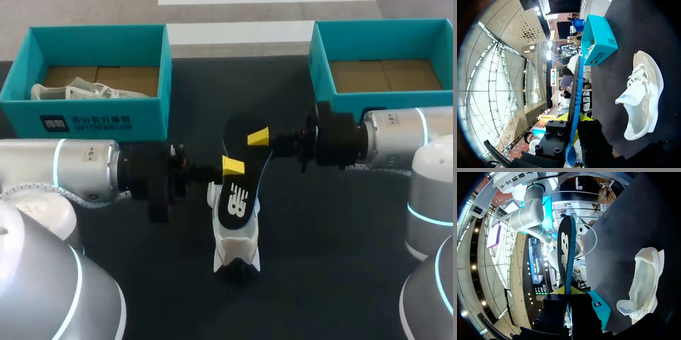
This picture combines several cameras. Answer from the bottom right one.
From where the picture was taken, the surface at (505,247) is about 4.05 m away.
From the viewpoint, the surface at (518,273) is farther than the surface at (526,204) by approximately 4.62 m.
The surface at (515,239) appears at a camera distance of 4.96 m.
